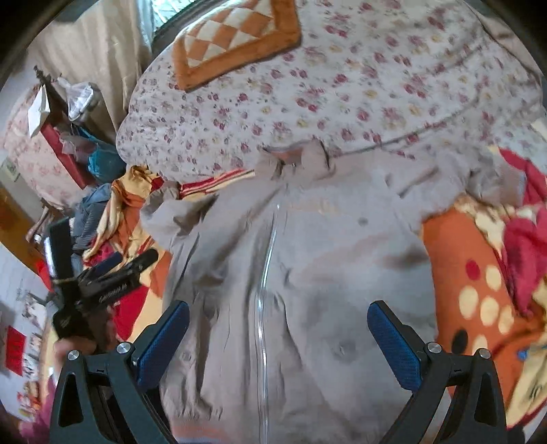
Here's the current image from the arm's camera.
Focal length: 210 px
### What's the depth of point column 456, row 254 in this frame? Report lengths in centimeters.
21.0 cm

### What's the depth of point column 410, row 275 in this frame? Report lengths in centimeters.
21.4 cm

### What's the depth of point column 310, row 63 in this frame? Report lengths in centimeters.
34.8 cm

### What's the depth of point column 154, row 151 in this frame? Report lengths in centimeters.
65.0 cm

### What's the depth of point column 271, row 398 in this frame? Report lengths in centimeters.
18.9 cm

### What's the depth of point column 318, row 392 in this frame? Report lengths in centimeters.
17.7 cm

